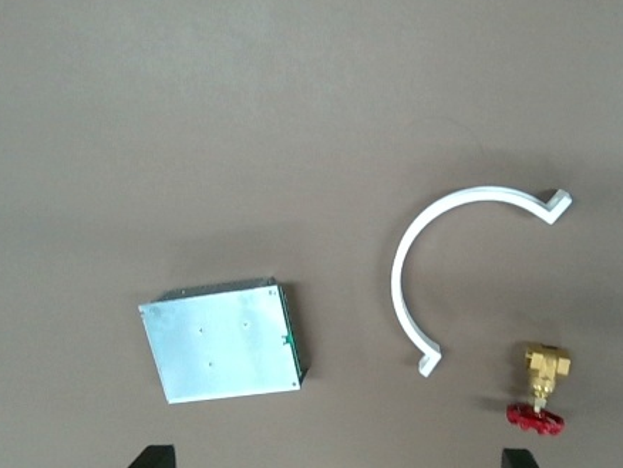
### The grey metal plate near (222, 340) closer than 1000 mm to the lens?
yes

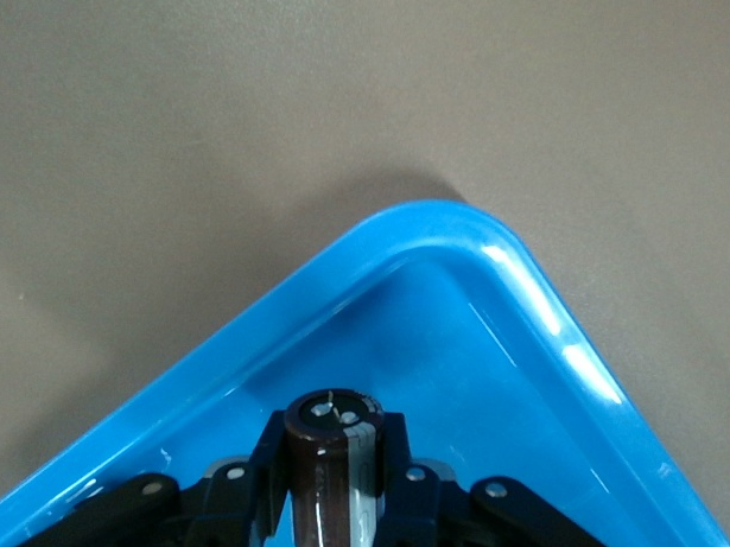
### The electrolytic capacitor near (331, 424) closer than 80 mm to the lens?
no

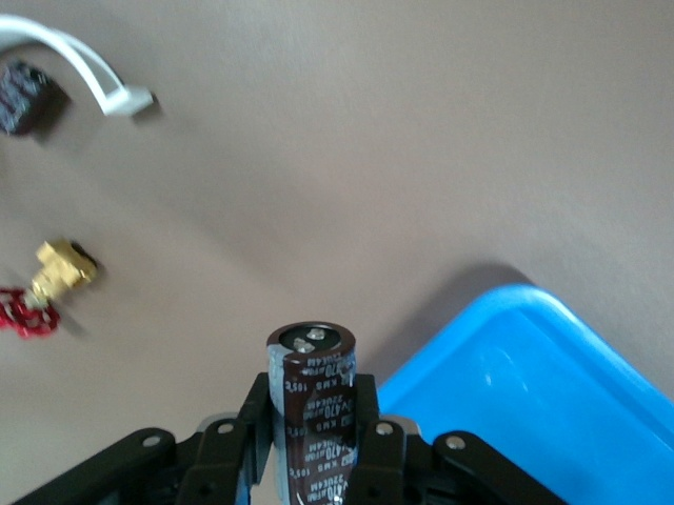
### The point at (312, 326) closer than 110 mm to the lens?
no

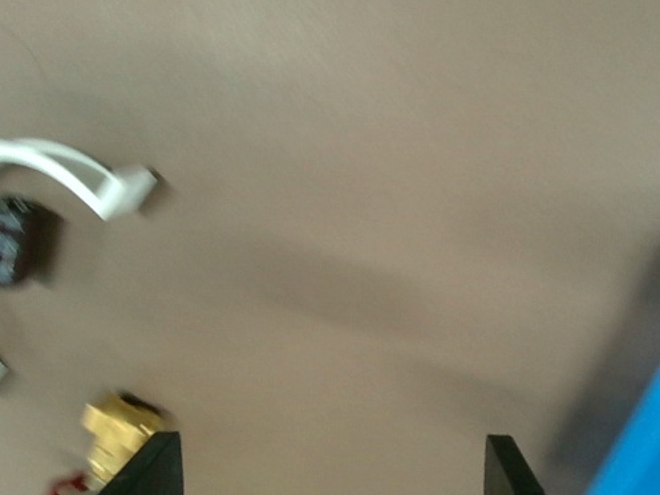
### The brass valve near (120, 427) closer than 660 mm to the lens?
yes

